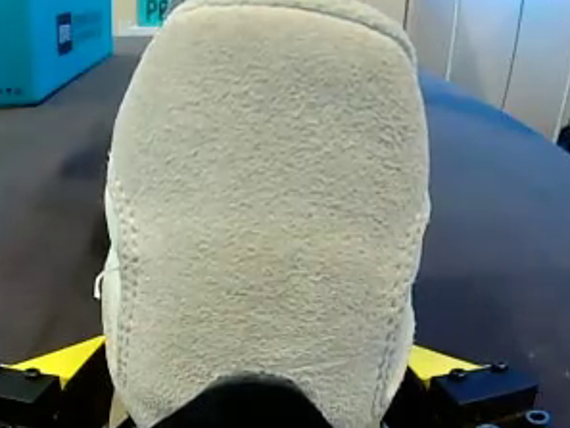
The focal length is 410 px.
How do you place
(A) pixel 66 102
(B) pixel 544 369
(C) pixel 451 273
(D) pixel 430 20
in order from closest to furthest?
(B) pixel 544 369, (C) pixel 451 273, (A) pixel 66 102, (D) pixel 430 20

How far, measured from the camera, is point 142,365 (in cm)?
6.5

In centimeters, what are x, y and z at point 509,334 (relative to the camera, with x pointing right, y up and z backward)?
(10.6, -5.7, -16.4)

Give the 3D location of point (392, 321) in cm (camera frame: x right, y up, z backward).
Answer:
(1.9, -1.9, -6.9)

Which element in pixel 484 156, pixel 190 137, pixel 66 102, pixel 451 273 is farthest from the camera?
pixel 66 102

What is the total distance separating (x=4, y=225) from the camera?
0.196 m

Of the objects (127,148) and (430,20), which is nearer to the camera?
(127,148)

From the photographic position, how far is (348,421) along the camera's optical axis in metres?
0.069

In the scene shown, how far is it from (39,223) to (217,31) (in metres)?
0.199

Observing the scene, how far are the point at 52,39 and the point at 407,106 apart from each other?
0.492m

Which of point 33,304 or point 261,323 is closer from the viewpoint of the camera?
point 261,323

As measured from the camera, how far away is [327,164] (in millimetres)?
62

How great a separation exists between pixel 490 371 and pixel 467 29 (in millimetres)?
2507

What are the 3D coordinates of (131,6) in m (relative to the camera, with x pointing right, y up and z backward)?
(-0.947, 1.300, -2.177)

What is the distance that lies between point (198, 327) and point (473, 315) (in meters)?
0.156

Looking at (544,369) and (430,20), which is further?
(430,20)

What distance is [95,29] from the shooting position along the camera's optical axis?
556 millimetres

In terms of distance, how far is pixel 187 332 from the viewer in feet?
0.210

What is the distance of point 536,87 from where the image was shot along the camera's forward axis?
2.165 meters

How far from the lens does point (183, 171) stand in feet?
0.200

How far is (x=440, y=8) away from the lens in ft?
6.434
